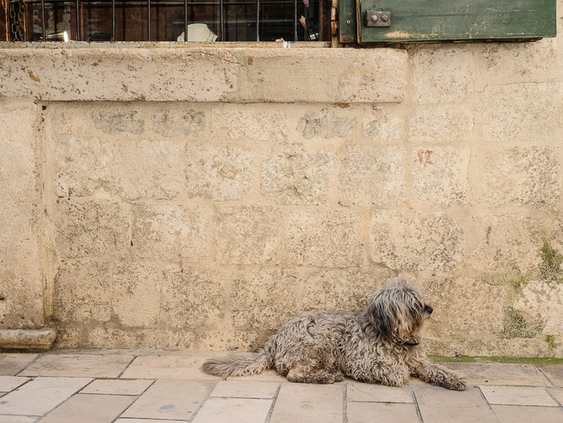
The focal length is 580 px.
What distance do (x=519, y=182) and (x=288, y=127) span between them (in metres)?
1.56

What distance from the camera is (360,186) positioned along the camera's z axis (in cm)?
382

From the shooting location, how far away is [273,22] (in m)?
4.07

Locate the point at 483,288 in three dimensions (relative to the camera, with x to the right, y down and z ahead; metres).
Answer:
(1.35, 0.51, 3.81)

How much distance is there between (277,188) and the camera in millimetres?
3879

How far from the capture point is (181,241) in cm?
396

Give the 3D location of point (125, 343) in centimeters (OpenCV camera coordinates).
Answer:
(-109, 92, 407)

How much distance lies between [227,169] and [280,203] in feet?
1.39

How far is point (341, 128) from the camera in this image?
12.5 feet

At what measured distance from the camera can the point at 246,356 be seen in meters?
3.72

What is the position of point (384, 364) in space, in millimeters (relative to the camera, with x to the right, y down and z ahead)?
(610, 904, 3389)

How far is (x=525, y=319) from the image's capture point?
3793 millimetres

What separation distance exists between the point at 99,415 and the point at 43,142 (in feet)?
6.39

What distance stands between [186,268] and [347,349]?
124cm

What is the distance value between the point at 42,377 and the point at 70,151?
4.88 ft

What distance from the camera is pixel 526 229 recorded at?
3754 millimetres

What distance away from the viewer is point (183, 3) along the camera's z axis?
4.14 metres

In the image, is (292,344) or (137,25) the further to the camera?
(137,25)

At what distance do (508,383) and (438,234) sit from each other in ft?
3.31
